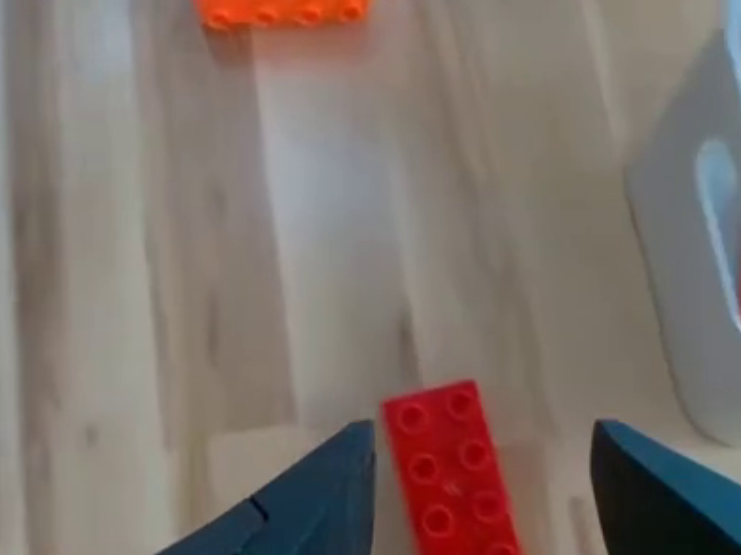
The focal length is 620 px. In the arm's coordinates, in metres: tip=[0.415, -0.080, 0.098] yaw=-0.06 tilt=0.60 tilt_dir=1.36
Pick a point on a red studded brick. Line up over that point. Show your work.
Red studded brick: pixel (455, 487)
Spot straight below the gripper: (436, 462)
Offset right in the image ~ 0.006 m
Offset up in the image ~ -0.008 m
Image right, in the arm's axes = (cos(yaw), sin(yaw)) = (cos(-0.06), sin(-0.06)) = (0.998, -0.060)
Image up, in the arm's axes = (-sin(yaw), cos(yaw)) = (0.060, 0.998)
Move = offset right * image right + offset up * image up = 0.006 * (0.998, -0.060) + (-0.008) * (0.060, 0.998) = (0.006, -0.008) m
Goal = tip + move = (0.415, -0.080) + (0.006, -0.008) = (0.421, -0.088) m
Length of the move = sqrt(0.006**2 + (-0.008)**2) = 0.010 m
Lined up already (within 0.02 m)? 0.010 < 0.02, so yes
